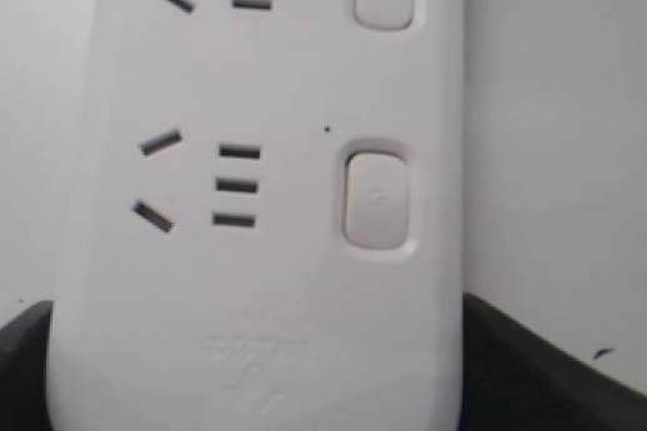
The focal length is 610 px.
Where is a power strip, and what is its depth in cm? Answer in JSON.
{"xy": [256, 334], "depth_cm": 10.3}
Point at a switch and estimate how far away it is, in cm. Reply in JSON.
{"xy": [376, 200], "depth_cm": 10.9}
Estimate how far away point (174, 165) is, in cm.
10.9
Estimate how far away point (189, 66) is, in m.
0.114
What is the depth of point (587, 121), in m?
0.148
